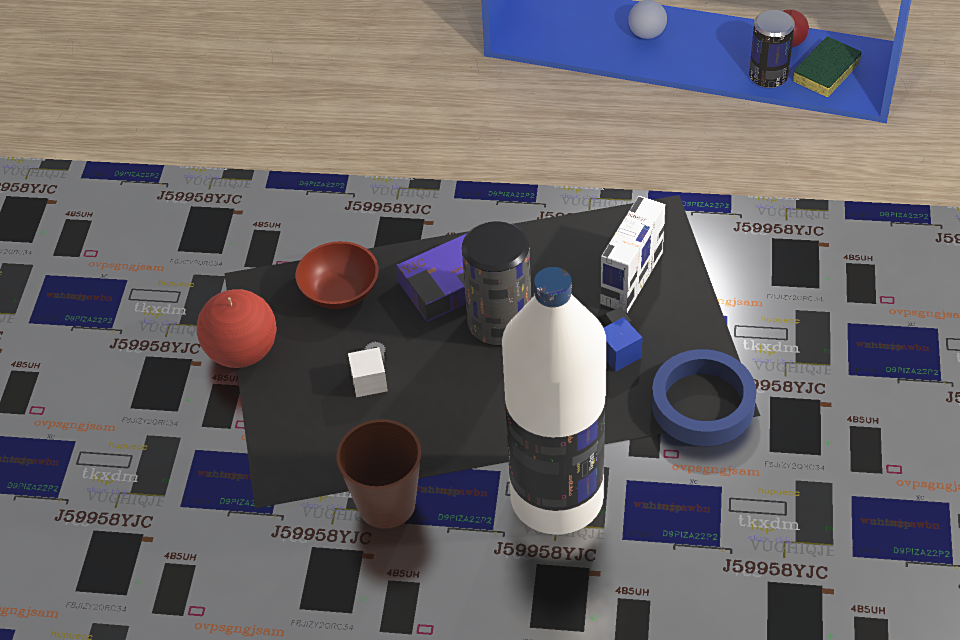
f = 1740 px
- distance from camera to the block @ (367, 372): 1.71m
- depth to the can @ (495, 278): 1.68m
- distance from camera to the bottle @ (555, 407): 1.47m
